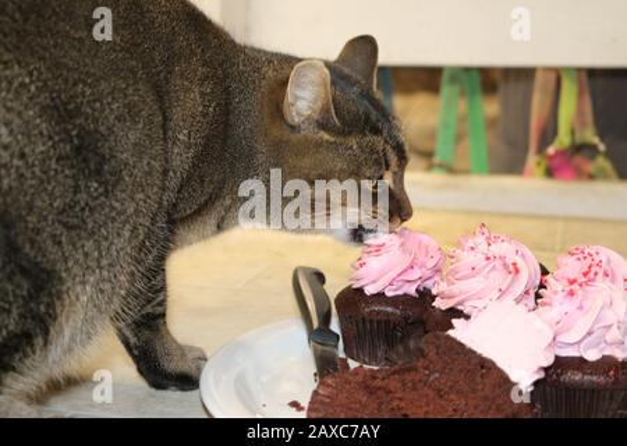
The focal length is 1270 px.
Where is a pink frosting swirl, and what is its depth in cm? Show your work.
Location: (488, 273)
Edges: (436, 287), (537, 261)
Span in the image = √((537 - 436)² + (287 - 261)²) = 104 px
Physical span ≈ 6.5 cm
Distance = focal length · physical span / span in the image = 1270 · 6.5 / 104 = 79.4 cm
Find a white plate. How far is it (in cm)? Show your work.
Location: (261, 374)
Edges: (204, 402), (337, 331)
Span in the image = √((337 - 204)² + (402 - 331)²) = 151 px
Physical span ≈ 9.5 cm
Distance = focal length · physical span / span in the image = 1270 · 9.5 / 151 = 79.9 cm
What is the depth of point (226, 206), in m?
0.876
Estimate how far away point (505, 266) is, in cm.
79.4
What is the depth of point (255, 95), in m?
0.879
